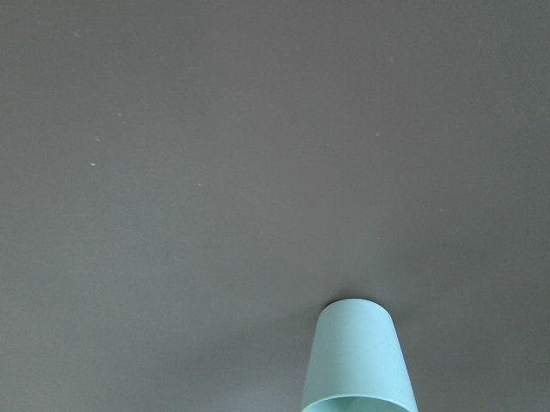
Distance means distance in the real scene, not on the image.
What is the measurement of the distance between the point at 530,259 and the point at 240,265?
19.8 cm

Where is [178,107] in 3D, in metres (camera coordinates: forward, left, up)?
(0.229, 0.056, 0.058)

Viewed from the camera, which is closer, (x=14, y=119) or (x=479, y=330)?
(x=14, y=119)

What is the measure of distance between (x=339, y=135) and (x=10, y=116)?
202mm

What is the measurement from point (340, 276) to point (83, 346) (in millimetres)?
268

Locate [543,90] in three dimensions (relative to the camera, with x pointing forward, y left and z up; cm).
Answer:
(20.0, -13.5, 5.9)

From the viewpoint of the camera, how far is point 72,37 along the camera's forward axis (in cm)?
21.3

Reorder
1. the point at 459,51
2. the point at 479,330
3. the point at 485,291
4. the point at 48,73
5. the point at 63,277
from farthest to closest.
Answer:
the point at 63,277
the point at 479,330
the point at 485,291
the point at 48,73
the point at 459,51

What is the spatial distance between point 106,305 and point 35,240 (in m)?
0.080

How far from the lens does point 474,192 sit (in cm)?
23.8

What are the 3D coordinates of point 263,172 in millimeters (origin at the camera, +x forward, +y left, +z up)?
(248, 7, 23)

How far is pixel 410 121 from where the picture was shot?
0.217 meters

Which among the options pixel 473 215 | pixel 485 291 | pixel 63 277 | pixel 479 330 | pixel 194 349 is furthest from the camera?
pixel 194 349

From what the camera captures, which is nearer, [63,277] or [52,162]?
[52,162]

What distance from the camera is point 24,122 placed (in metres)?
0.248

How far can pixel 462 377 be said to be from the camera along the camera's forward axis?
1.132 ft

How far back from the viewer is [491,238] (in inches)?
10.08

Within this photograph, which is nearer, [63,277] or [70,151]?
[70,151]

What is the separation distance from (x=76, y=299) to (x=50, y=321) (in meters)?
0.053

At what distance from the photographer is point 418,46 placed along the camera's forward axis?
19.5 centimetres

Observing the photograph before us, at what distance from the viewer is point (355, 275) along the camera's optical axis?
0.950 ft

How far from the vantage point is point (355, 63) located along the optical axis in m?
0.203

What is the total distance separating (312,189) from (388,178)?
0.152 ft
